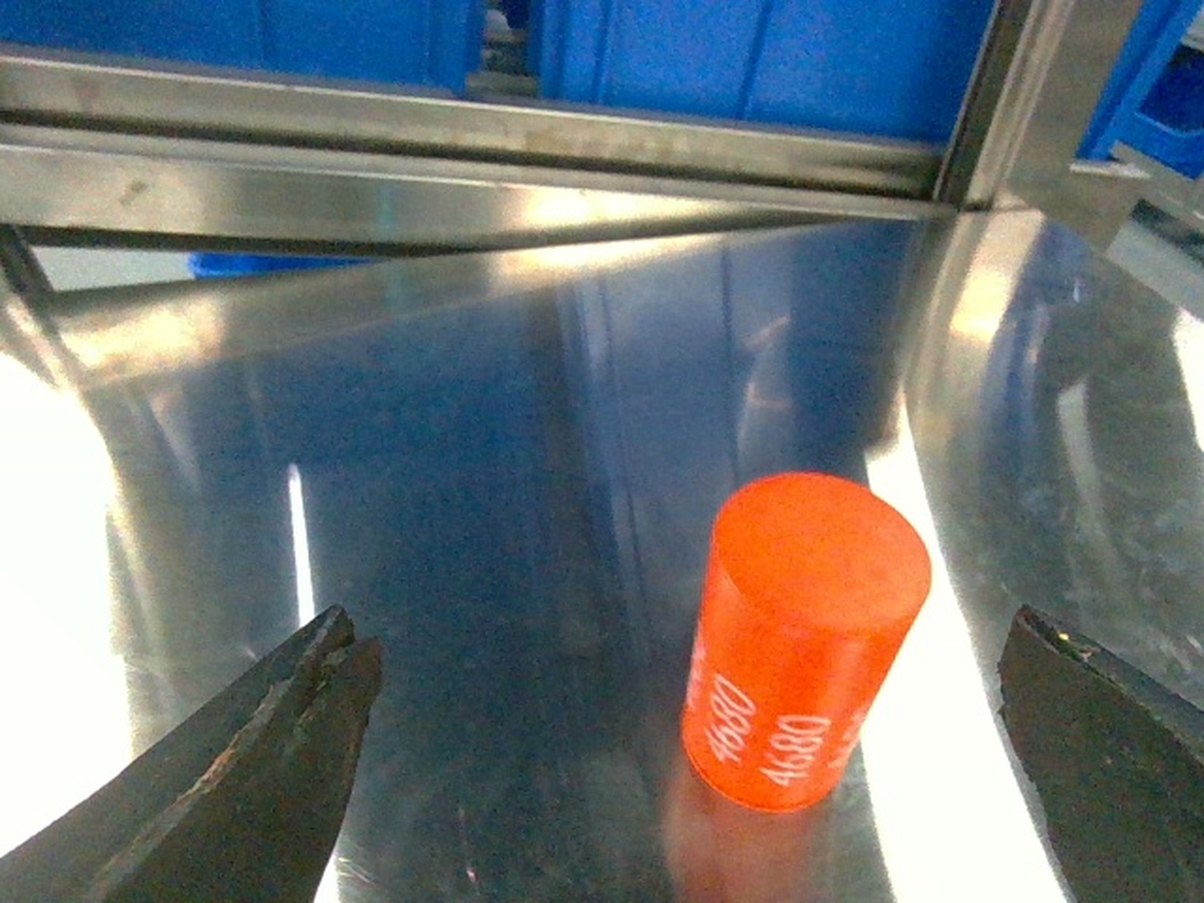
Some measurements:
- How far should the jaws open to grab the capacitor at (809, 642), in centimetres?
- 4.4 cm
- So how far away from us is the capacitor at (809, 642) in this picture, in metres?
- 0.155 m
